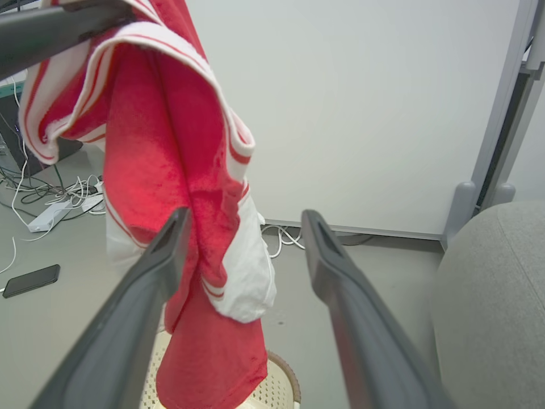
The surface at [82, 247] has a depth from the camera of 0.936 m.
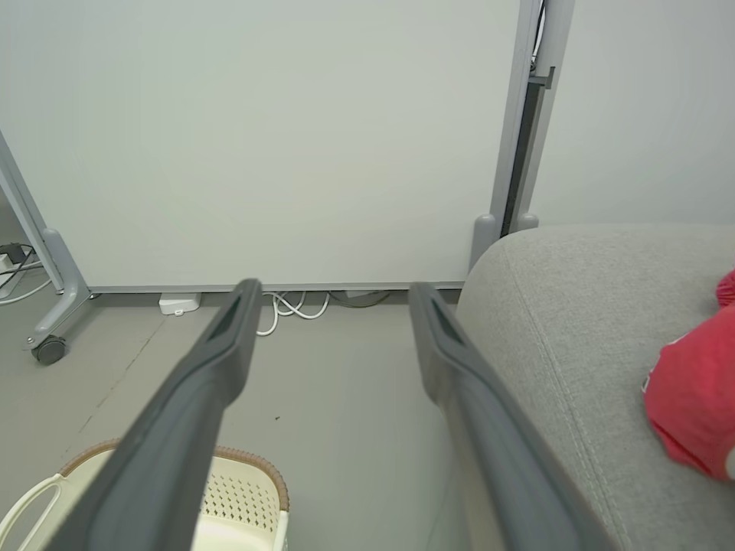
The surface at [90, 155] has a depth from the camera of 0.678 m.
